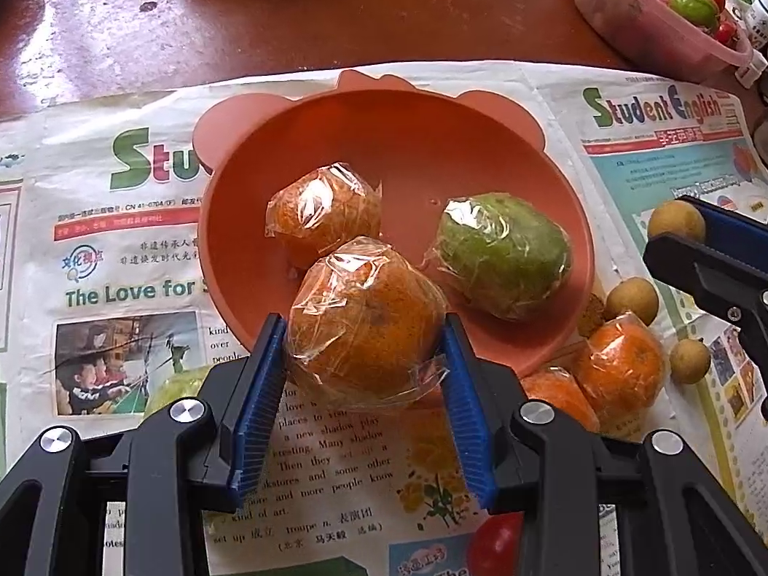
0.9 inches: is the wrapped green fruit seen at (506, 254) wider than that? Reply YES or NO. YES
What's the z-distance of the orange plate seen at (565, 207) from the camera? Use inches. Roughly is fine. 7 inches
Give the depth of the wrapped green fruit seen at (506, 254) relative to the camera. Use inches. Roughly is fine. 6 inches
